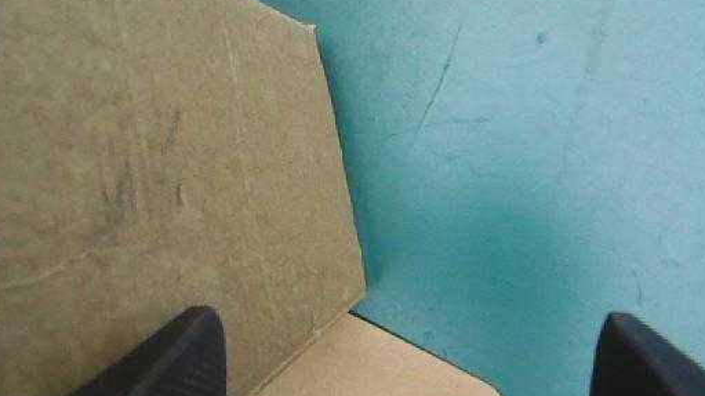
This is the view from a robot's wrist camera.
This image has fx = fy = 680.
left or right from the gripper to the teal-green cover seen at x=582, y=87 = right
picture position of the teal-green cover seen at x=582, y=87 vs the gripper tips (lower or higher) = higher
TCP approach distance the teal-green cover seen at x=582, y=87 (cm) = 15
